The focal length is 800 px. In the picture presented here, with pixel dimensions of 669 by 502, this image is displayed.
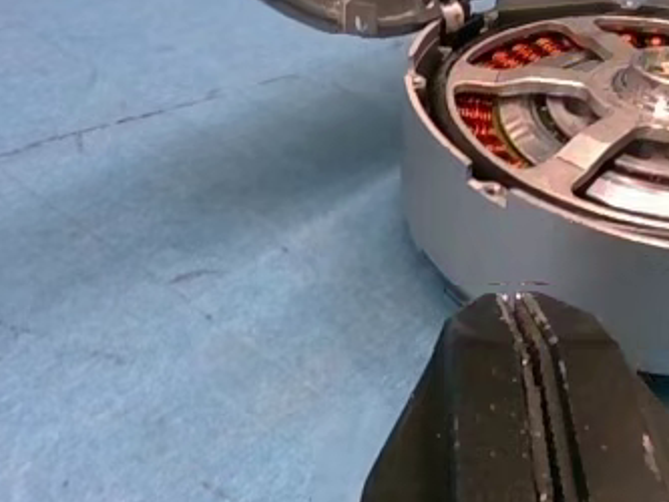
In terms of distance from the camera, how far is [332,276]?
14.5 cm

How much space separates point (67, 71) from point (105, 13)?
0.117ft

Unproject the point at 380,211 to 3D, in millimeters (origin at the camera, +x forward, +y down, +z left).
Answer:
(160, -8, -10)

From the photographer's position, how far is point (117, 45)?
216 mm

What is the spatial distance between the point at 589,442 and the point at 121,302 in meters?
0.094

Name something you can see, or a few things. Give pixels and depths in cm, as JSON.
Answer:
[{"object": "motor housing", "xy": [645, 284], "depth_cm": 10.6}]

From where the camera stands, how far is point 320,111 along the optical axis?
0.191m

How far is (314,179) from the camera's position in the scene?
16.9cm

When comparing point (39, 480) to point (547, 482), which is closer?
point (547, 482)

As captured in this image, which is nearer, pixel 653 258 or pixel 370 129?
pixel 653 258

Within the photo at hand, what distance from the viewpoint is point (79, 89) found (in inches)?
7.78

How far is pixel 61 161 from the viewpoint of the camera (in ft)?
0.570

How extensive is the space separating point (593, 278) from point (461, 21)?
6.9cm

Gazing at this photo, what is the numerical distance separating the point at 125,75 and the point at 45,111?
0.023m

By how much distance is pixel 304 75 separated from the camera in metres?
0.206

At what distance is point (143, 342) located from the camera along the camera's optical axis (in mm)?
132

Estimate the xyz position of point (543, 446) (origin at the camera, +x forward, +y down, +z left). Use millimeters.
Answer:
(66, 17, -18)

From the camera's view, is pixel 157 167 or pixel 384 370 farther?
pixel 157 167
